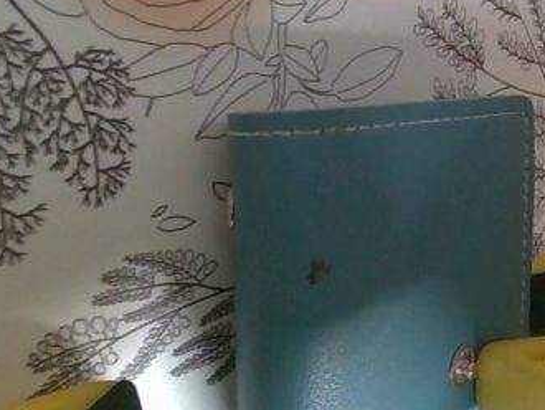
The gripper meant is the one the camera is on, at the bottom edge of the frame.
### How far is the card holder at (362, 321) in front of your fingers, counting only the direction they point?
Approximately 1.7 centimetres.

